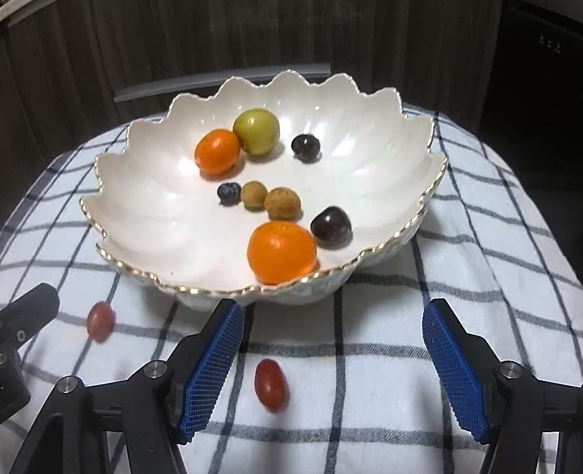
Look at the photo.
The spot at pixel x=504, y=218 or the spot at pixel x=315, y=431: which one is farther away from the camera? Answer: The spot at pixel x=504, y=218
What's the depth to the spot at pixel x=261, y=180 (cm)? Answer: 30.0 cm
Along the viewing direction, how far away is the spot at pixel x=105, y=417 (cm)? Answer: 6.8 cm
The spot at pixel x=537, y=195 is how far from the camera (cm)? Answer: 52.7 cm
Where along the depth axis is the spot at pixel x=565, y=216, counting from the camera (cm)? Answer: 44.4 cm
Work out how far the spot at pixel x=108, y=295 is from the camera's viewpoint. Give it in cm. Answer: 23.1 cm
